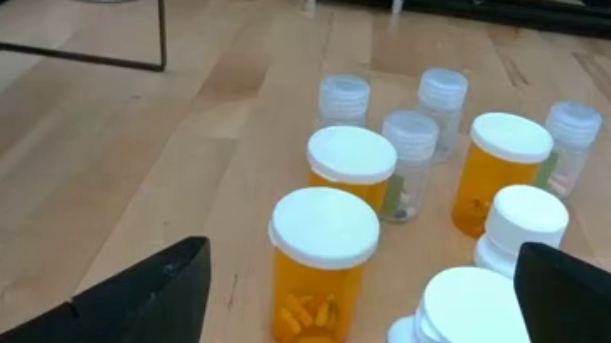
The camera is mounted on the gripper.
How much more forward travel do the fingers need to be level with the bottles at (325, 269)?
That'd be 0.105 m.
